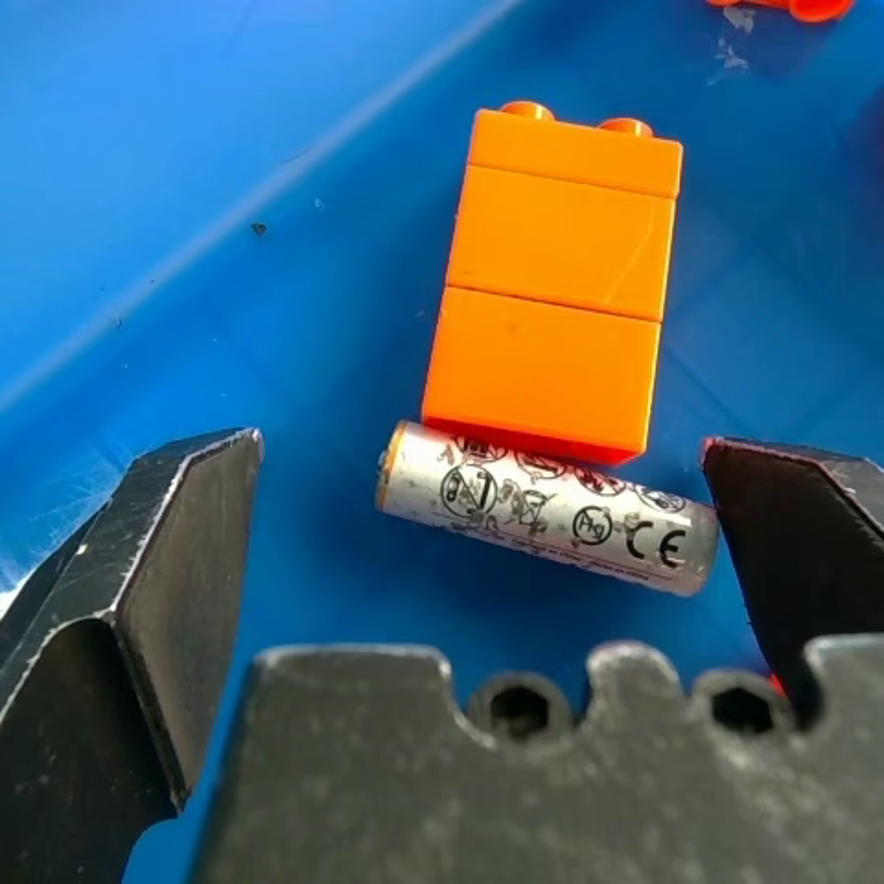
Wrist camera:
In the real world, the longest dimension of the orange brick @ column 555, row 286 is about 3.1 centimeters.
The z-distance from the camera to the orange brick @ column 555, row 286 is 10.2 centimeters.
